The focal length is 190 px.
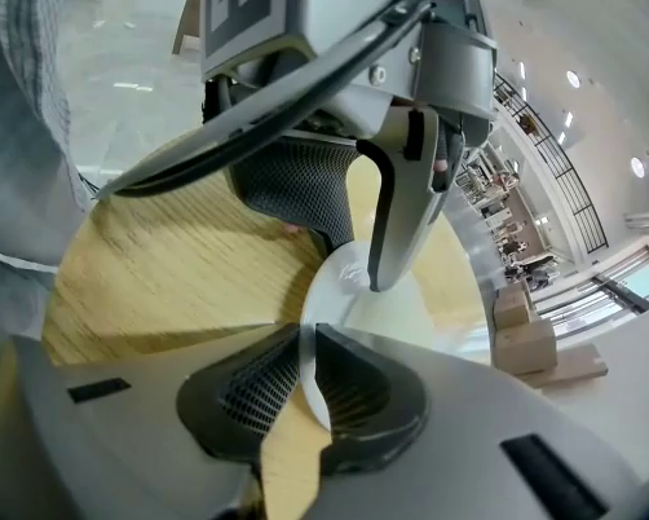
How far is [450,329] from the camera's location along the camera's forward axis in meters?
0.24

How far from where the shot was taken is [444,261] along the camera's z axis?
290 millimetres

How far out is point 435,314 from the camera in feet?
0.73

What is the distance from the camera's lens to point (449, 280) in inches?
11.04

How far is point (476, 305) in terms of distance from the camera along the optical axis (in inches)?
12.90

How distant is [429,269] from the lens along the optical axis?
0.830ft

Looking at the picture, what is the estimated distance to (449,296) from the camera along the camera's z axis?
0.26 m

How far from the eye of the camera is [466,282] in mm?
325
